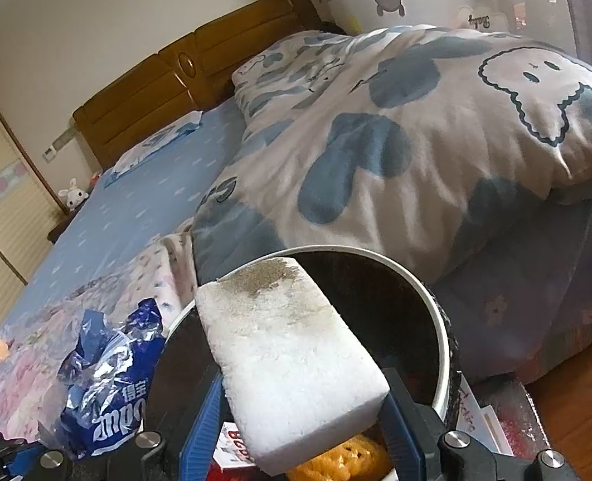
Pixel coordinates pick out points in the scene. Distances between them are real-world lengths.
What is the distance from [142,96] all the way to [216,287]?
2338 mm

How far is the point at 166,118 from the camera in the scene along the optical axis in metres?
2.10

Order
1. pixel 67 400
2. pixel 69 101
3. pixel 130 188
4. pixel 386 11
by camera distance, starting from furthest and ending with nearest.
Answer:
pixel 69 101, pixel 130 188, pixel 386 11, pixel 67 400

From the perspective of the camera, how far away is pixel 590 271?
1.189 feet

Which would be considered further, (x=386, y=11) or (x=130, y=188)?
(x=130, y=188)

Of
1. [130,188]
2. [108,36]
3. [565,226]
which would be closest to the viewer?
[565,226]

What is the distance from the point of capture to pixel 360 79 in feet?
1.76

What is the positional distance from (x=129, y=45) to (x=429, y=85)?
229.4 centimetres

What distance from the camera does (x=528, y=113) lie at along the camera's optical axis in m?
0.26

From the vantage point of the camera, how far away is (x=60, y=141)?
6.812 feet

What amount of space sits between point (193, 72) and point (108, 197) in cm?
103.8

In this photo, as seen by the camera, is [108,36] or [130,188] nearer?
[130,188]

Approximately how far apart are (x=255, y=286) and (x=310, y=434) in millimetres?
64

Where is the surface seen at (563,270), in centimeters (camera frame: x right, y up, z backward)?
(36.0, -2.7, -36.0)

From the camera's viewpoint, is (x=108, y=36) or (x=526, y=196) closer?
(x=526, y=196)

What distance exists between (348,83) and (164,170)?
962mm

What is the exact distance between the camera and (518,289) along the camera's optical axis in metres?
0.37

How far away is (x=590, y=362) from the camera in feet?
1.72

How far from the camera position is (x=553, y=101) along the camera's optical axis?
10.00 inches

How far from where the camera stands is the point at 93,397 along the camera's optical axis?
0.12 metres

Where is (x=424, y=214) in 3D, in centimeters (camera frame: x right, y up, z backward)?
(11.0, 2.4, -28.1)

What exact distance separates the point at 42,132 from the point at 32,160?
25.6 centimetres

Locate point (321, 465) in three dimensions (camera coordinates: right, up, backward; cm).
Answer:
(1.2, -10.8, -14.0)
